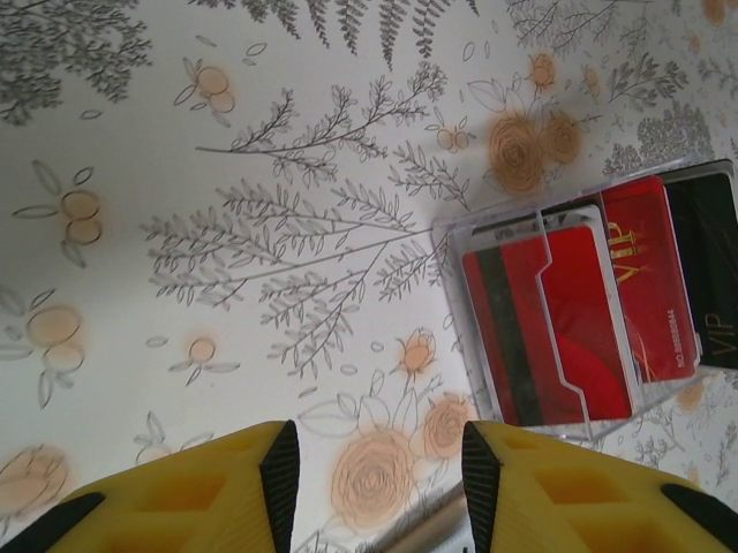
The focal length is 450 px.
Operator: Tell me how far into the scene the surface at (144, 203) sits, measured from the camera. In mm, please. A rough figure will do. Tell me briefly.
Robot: It's roughly 145 millimetres from the lens.
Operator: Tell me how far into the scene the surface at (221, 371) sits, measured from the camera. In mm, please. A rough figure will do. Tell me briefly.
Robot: It's roughly 156 millimetres from the lens.
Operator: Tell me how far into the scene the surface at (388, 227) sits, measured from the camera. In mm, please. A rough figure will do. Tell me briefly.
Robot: It's roughly 193 millimetres from the lens.
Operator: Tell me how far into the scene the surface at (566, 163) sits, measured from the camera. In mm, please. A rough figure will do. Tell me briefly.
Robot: It's roughly 256 millimetres from the lens.
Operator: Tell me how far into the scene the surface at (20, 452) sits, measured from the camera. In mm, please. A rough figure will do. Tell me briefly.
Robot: It's roughly 127 millimetres from the lens.
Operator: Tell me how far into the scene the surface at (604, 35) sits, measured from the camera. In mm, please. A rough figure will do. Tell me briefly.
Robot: It's roughly 282 millimetres from the lens.
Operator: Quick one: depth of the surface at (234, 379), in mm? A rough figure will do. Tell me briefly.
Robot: Roughly 158 millimetres from the viewpoint.
